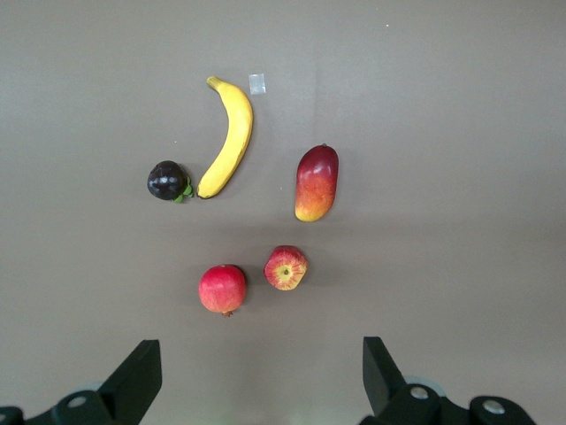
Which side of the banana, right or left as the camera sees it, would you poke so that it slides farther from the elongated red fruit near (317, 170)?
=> right
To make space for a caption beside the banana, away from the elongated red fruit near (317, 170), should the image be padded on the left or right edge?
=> left
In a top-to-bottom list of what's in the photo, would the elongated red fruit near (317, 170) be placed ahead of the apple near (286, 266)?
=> yes
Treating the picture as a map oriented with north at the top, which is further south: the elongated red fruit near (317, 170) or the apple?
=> the apple
